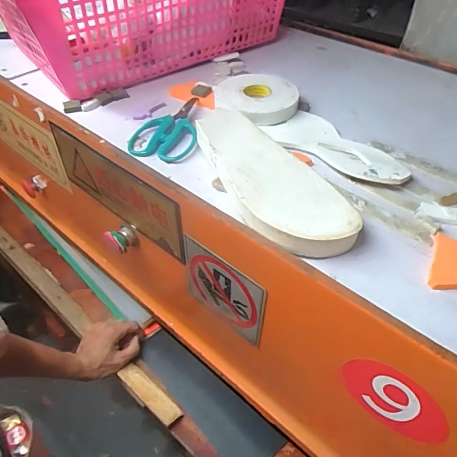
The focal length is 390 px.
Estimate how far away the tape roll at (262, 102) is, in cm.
57.9
